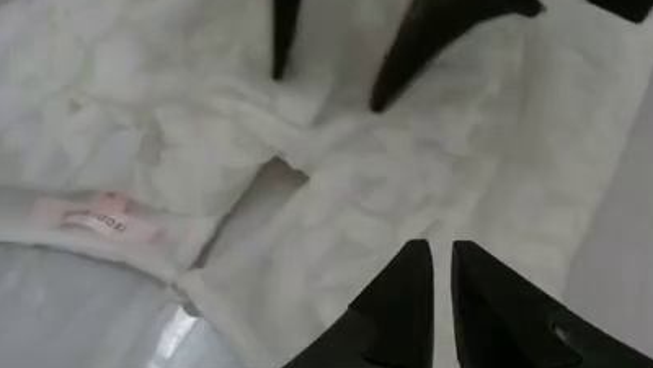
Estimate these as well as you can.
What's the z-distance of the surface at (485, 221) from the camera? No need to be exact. About 8 inches
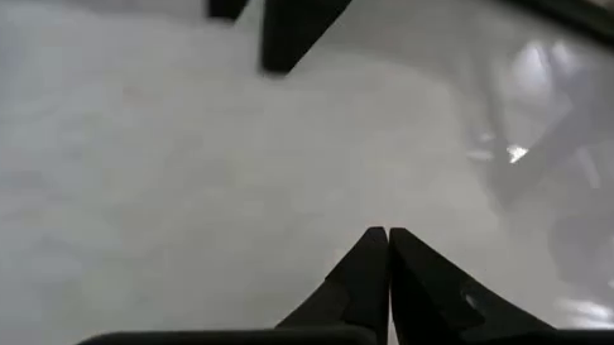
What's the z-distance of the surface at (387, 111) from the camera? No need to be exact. About 9 inches
